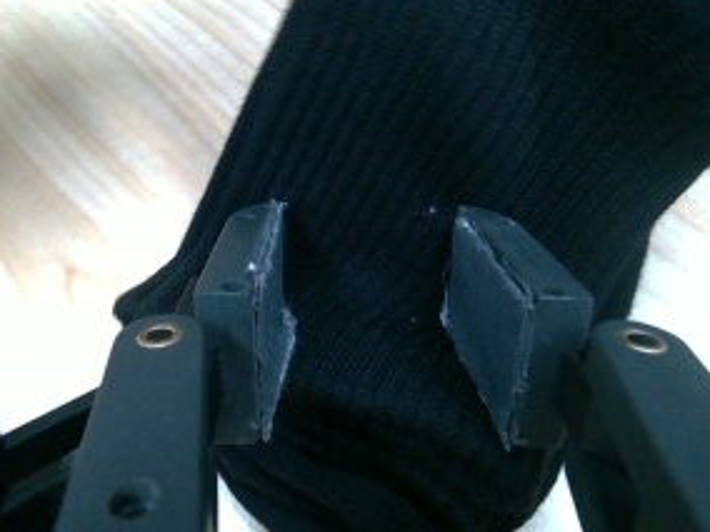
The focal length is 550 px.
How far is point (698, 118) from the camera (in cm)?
9.4
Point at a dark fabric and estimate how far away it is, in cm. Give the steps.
Location: (521, 76)
Edges: (287, 21), (634, 287)
Apparent size = sqrt((634 - 287)^2 + (287 - 21)^2) = 437 px
Real size: about 8.4 cm
Depth = focal length * real size / apparent size = 550 * 8.4 / 437 = 10.6 cm
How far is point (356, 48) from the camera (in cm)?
9.8
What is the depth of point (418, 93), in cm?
9.8
